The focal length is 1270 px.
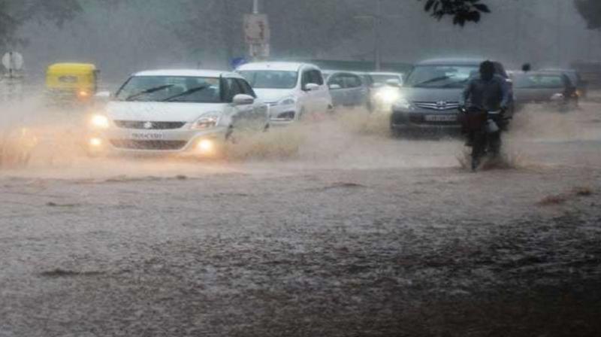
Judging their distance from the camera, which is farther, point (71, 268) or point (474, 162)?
point (474, 162)

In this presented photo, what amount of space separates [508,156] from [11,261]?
34.7 feet

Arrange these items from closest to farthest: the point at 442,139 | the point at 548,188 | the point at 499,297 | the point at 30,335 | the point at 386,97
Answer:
1. the point at 30,335
2. the point at 499,297
3. the point at 548,188
4. the point at 442,139
5. the point at 386,97

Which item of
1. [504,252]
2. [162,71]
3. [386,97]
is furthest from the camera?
[386,97]

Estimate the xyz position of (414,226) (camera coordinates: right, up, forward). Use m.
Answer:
(1.09, -0.56, 12.21)

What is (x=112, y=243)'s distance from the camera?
10.8 metres

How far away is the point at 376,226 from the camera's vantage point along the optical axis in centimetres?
1217

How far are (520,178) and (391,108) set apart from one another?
9.42 meters

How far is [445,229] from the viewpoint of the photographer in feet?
39.7

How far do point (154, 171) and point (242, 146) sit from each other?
8.62ft

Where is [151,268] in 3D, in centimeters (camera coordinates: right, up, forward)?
(-113, -75, 962)

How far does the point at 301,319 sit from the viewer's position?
7992 mm

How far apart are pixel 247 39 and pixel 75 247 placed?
97.2 feet

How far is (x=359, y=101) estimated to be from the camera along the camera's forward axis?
3681 centimetres

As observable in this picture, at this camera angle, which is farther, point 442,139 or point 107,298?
point 442,139

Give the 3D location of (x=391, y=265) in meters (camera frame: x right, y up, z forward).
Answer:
(0.71, -0.76, 9.99)

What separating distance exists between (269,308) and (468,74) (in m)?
18.4

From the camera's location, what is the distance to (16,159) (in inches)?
711

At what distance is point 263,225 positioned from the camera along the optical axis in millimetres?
12141

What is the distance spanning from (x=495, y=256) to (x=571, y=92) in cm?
2566

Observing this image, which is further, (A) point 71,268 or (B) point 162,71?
(B) point 162,71

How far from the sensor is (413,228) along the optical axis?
12.1 meters

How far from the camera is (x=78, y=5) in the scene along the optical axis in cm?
6869
